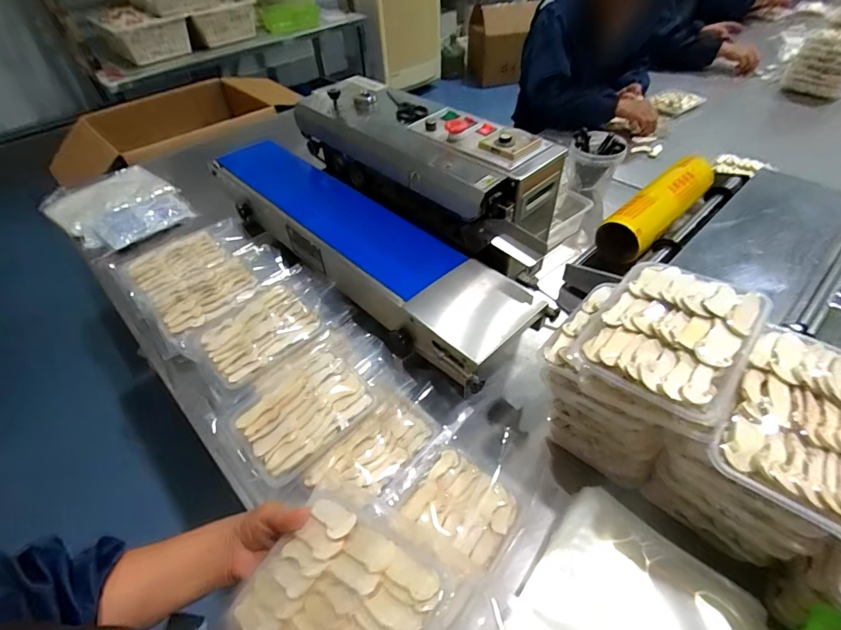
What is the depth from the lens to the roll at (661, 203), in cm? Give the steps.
Opposite edges: (602, 258), (705, 158)
Physical size parallel to the image plane ~ 29.2 cm
Apparent size = sqrt((705 - 602)**2 + (258 - 158)**2) = 144 px
Focal length ~ 410 px
Distance = focal length * physical size / apparent size = 410 * 29.2 / 144 = 83.1 cm
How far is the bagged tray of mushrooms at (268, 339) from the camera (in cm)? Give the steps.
Opposite edges: (209, 366), (311, 297)
Physical size parallel to the image plane ~ 20.7 cm
Apparent size = sqrt((311 - 209)**2 + (366 - 297)**2) = 123 px
Distance = focal length * physical size / apparent size = 410 * 20.7 / 123 = 69.0 cm
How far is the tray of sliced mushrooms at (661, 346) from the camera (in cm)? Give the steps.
Opposite edges: (591, 318), (735, 386)
Physical size parallel to the image plane ~ 16.3 cm
Apparent size = sqrt((735 - 591)**2 + (386 - 318)**2) = 159 px
Distance = focal length * physical size / apparent size = 410 * 16.3 / 159 = 42.0 cm
